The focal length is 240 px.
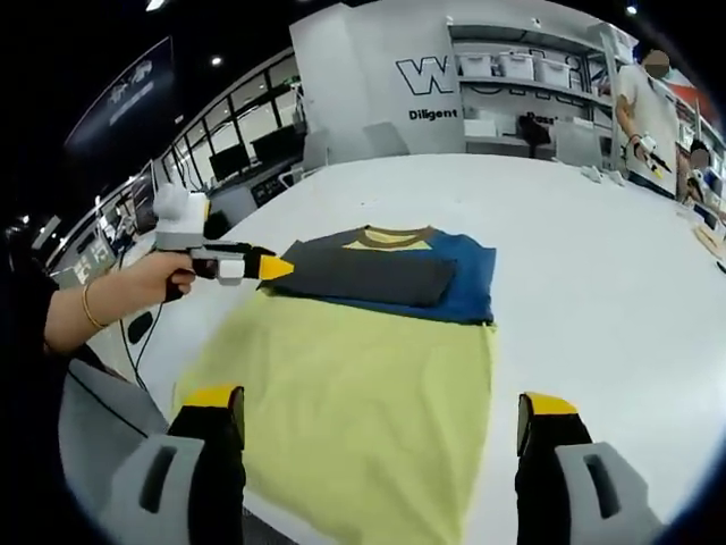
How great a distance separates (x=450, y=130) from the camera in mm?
2085

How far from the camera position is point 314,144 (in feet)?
6.408

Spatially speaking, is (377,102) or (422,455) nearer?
(422,455)

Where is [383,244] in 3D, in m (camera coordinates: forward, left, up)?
(0.386, -0.012, 0.065)

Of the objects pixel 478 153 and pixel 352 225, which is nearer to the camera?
pixel 352 225

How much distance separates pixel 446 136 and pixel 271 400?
272.7 cm

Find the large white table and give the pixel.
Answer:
(590, 250)

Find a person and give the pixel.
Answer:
[652, 108]

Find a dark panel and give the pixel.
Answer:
(363, 276)

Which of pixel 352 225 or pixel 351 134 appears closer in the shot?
pixel 352 225

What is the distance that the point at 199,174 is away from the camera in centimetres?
392.5

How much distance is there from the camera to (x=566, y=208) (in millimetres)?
397

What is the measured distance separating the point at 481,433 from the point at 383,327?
0.495ft

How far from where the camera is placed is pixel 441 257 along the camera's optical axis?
1.072ft

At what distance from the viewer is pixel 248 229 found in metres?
0.627

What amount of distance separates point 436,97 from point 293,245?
98.59 inches

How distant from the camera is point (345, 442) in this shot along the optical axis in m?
0.169

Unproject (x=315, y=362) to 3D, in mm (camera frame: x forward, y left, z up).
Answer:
(239, 64, -83)

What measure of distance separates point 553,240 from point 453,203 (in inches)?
8.99

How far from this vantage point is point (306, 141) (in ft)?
6.586
